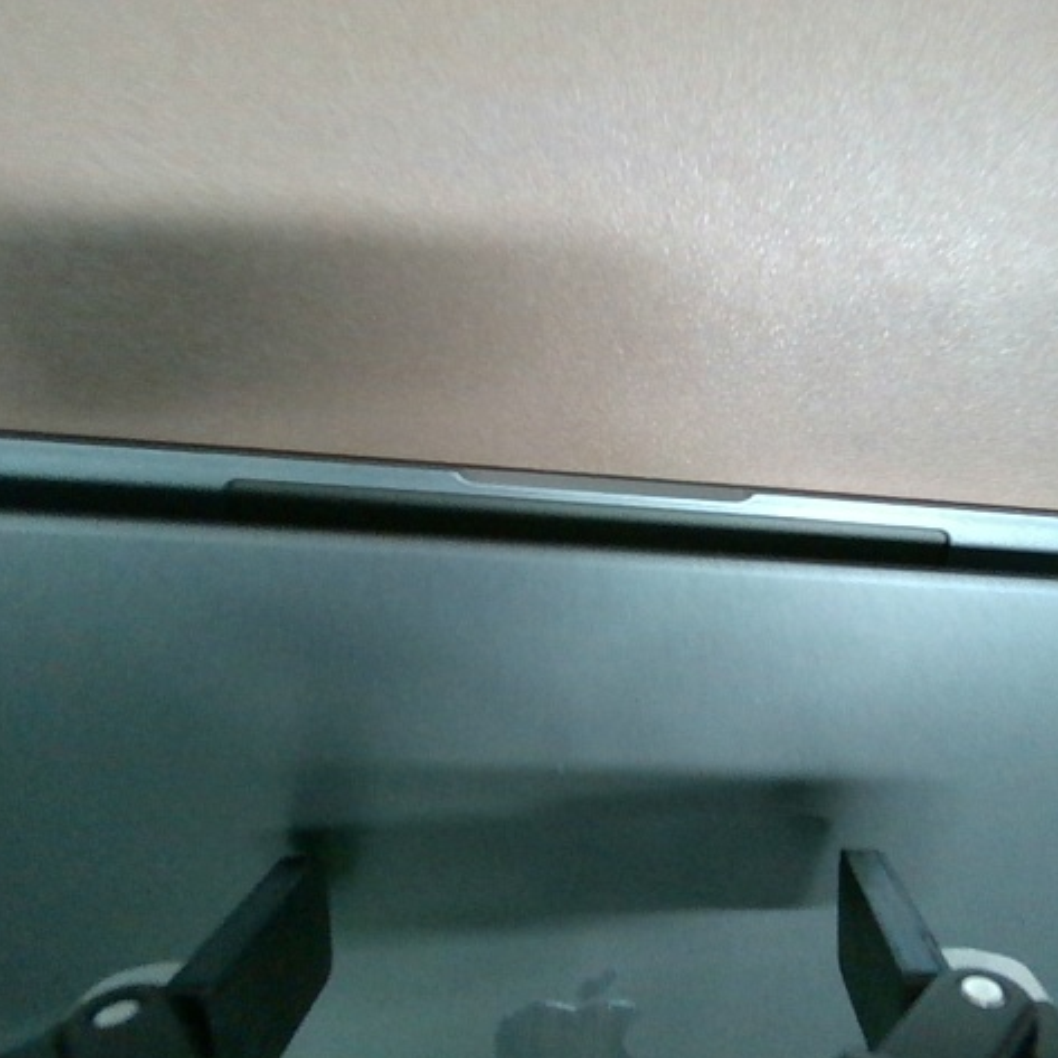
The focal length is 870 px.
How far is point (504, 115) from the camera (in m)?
0.145
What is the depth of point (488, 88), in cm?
14.3
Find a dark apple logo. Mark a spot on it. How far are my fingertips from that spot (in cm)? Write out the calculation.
Where the fingertips would meet: at (587, 871), depth ≈ 16.4 cm
Dark apple logo: at (580, 1034), depth ≈ 17.2 cm
Forward = object depth - fingertip depth = 17.2 - 16.4 = 0.8 cm
Right of the fingertips ≈ -0.2 cm
Down from the fingertips ≈ 3.6 cm
Distance = √(forward² + right² + down²) = √(0.8² + (-0.2)² + 3.6²) = 3.7 cm
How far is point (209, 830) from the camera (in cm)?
14.8
